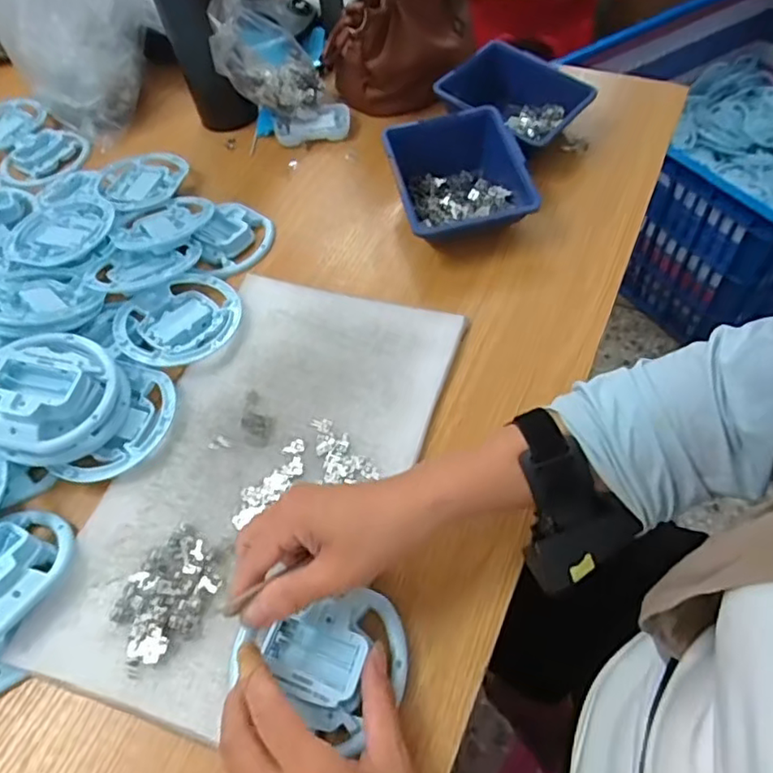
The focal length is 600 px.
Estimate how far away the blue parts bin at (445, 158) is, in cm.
59.1
